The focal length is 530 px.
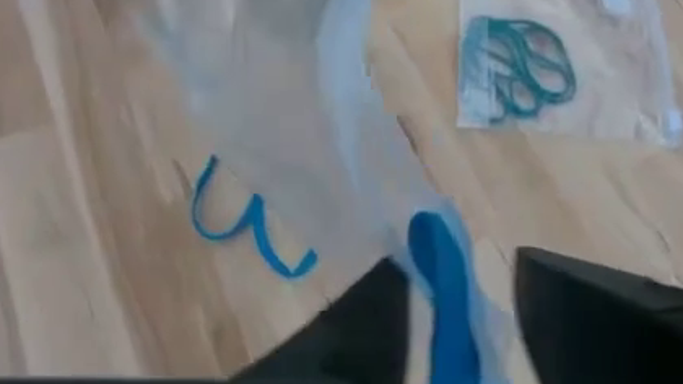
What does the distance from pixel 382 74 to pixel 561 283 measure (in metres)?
0.285

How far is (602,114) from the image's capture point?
1.100ft

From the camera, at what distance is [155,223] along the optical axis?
12.57 inches

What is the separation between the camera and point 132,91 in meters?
0.351

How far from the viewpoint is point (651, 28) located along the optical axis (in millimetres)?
359

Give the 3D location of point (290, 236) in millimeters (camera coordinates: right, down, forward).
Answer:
(-28, 26, 314)

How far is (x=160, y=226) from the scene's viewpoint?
1.046ft

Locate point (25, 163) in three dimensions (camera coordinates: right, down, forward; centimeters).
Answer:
(-18.4, -1.7, 33.6)

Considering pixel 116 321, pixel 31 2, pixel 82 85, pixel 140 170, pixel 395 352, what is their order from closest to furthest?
pixel 395 352
pixel 116 321
pixel 140 170
pixel 82 85
pixel 31 2

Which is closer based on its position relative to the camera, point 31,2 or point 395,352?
point 395,352

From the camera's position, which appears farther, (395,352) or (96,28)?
(96,28)

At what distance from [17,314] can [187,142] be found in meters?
0.127

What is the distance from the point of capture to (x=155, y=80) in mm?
354

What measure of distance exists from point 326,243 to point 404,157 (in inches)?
2.86

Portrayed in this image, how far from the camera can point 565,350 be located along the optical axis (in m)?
0.072

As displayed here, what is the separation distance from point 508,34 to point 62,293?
318mm

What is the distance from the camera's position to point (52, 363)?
0.294 m
